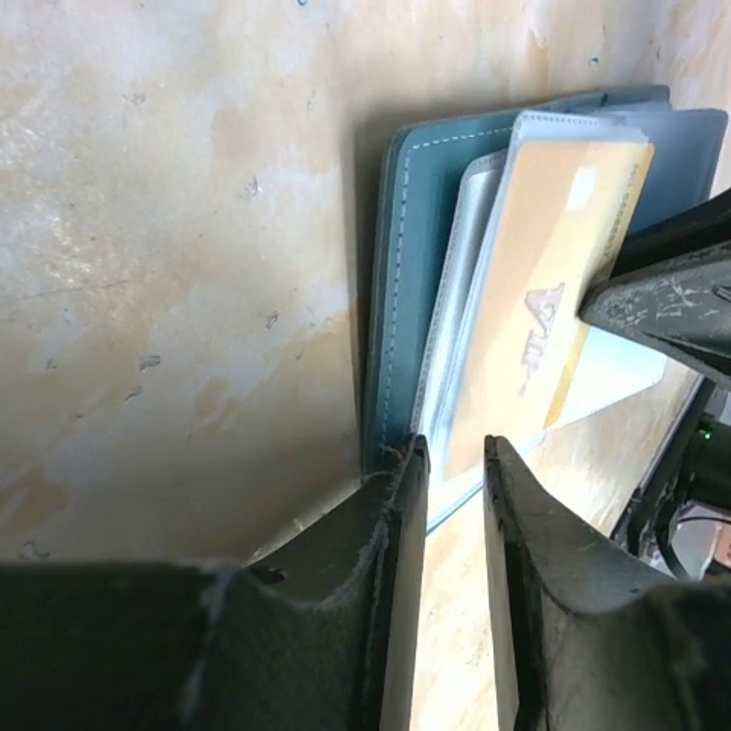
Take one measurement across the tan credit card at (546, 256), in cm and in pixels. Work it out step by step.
Physical size ≈ 8.7 cm
Endpoints: (471, 466), (588, 142)
Size in pixels = sqrt((588 - 471)^2 + (466 - 142)^2) = 344 px
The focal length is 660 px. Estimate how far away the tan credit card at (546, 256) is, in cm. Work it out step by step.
Distance from the camera = focal length * physical size / size in pixels = 660 * 8.7 / 344 = 16.7 cm
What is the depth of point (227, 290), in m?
0.099
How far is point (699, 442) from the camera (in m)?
0.453
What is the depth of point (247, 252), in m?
0.099
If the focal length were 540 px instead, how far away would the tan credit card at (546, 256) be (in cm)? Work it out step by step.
Distance from the camera = focal length * physical size / size in pixels = 540 * 8.7 / 344 = 13.7 cm
